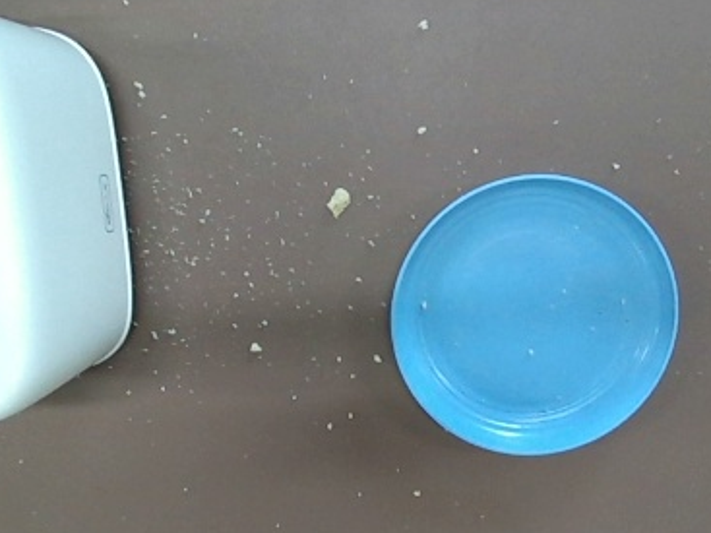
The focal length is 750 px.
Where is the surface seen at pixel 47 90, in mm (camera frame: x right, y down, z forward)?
(-170, -97, 425)

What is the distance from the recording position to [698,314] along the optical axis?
52.6cm

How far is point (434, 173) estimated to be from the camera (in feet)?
1.711

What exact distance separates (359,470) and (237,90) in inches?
11.31

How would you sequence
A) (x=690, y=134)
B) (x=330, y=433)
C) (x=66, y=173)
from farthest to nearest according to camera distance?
(x=330, y=433) > (x=690, y=134) > (x=66, y=173)

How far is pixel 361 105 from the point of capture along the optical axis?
20.34 inches

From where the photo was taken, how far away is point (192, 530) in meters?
0.572

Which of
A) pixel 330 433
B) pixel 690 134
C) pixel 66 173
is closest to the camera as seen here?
pixel 66 173

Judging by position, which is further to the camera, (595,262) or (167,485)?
(167,485)

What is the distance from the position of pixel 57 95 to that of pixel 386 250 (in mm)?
230

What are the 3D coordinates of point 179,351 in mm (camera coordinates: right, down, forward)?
(-128, 62, 550)

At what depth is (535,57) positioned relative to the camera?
50.6 centimetres

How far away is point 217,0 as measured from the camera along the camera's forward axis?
20.11 inches

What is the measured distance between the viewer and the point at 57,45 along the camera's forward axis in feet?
1.528

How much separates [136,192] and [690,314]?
15.84 inches

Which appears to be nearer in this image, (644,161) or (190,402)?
(644,161)

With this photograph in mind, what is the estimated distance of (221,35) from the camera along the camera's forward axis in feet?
1.688

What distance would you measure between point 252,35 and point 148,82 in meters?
0.078

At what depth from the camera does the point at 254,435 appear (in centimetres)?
55.8

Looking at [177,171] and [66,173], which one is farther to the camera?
[177,171]

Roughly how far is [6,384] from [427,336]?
27.0 cm

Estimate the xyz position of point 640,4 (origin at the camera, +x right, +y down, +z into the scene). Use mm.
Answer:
(190, -174, 497)

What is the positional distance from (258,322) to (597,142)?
269 mm
